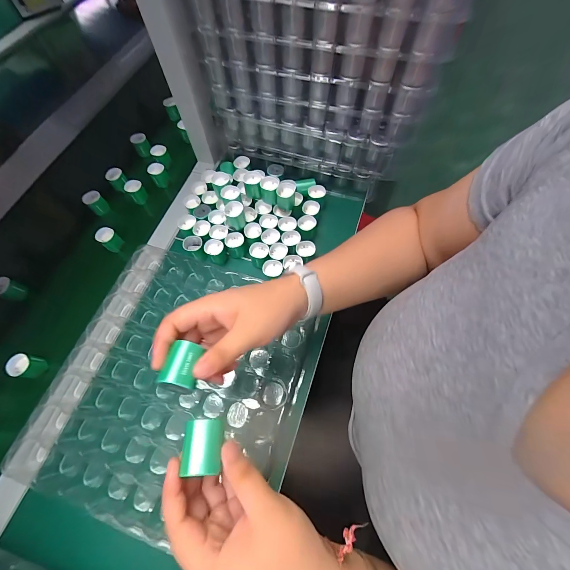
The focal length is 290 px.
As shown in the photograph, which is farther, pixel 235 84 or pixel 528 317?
pixel 235 84

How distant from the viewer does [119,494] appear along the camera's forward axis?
0.352m

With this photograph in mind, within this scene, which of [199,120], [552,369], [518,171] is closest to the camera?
[552,369]

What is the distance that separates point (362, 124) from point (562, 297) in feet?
1.153

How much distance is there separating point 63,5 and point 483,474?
54.87 inches

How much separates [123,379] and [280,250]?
0.300m

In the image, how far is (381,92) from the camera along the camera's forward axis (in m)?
0.374

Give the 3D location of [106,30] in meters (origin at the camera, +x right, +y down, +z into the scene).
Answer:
(-0.611, -0.871, 0.977)

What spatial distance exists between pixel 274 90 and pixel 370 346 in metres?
0.385

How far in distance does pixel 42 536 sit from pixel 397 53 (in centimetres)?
72.6

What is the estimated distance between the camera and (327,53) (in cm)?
35.0

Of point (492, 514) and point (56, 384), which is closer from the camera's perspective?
point (492, 514)

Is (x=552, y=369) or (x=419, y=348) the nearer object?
(x=552, y=369)

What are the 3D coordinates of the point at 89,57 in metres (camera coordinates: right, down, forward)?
(-0.700, -0.815, 1.022)

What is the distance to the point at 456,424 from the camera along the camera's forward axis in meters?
0.186

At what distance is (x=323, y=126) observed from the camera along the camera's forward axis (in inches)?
17.41

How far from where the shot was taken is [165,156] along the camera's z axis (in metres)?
0.574

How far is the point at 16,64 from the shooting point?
111.9 centimetres

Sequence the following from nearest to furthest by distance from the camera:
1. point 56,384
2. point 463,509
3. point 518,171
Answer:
point 463,509 < point 518,171 < point 56,384

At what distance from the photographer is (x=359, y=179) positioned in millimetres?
501

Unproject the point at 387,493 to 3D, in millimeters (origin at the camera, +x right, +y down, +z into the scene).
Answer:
(75, 154, 211)

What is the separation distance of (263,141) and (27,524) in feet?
2.086

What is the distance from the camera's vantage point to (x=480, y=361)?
0.183m
